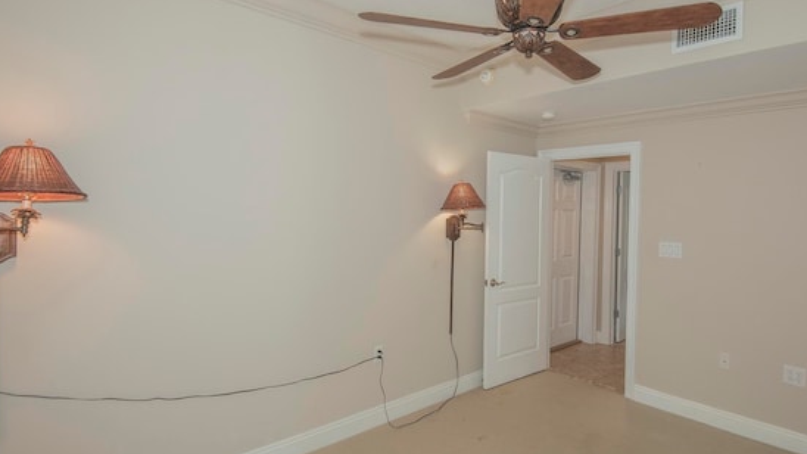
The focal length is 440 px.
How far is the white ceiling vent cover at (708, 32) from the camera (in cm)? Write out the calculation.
Edge pixels: (674, 35), (742, 20)
Physical span ≈ 36.7 cm
Span in the image = √((742 - 674)² + (35 - 20)²) = 70 px
Distance = focal length · physical span / span in the image = 440 · 36.7 / 70 = 230.7 cm
